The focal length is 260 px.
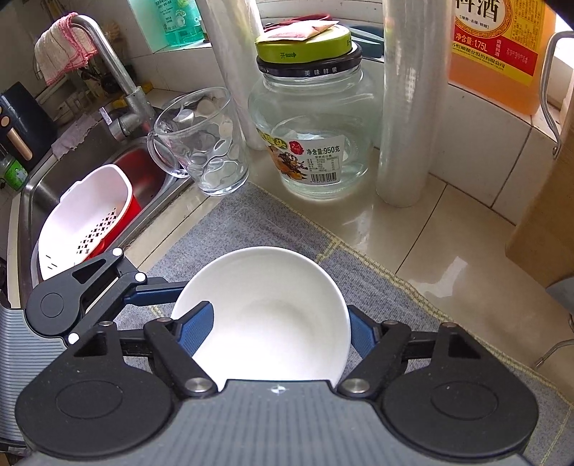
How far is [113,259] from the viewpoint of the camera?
0.15m

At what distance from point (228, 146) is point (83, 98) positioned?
88.2cm

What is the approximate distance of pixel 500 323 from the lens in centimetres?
15.2

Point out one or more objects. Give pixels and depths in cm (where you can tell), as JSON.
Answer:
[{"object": "grey mat", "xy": [251, 222], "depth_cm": 24.9}, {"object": "curved faucet", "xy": [118, 79], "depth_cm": 31.1}, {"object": "pink cloth", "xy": [61, 50]}, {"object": "steel sink", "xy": [47, 179]}]

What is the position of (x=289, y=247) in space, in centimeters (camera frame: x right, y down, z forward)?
(1.0, 0.1, 22.6)

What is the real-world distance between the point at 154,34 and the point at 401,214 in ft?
1.91

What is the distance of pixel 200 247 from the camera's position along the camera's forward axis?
0.798 feet

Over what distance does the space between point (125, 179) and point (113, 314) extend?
10.72 inches

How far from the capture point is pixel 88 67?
535 mm

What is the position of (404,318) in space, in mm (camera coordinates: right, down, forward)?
(91, 52, 170)

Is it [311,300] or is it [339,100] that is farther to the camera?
[339,100]

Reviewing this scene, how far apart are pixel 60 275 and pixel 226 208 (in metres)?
0.17

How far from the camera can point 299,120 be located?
178 millimetres

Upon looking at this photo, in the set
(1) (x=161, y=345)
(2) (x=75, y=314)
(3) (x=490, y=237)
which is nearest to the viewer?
(1) (x=161, y=345)

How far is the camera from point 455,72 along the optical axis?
14.5 cm

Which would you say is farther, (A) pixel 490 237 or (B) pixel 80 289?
(A) pixel 490 237

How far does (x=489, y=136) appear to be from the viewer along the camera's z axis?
0.518 feet

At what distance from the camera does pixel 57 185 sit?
56.7 cm
